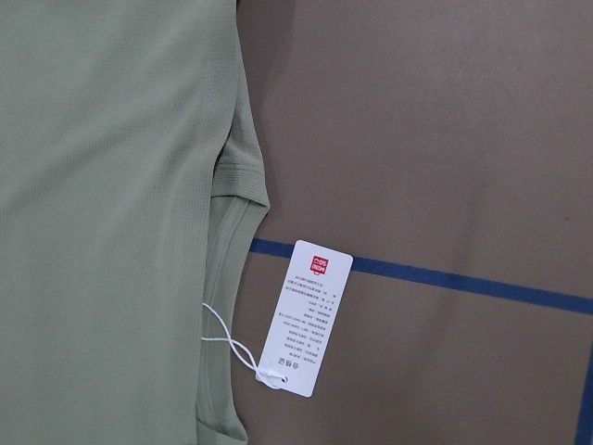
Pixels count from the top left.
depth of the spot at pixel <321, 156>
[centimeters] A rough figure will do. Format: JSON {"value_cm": 29}
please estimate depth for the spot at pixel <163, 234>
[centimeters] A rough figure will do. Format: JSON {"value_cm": 29}
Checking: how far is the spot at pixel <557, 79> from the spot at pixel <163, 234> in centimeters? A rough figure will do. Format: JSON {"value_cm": 28}
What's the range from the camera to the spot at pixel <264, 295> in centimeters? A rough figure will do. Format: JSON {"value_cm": 29}
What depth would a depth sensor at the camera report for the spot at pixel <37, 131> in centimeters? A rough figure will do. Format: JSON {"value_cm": 31}
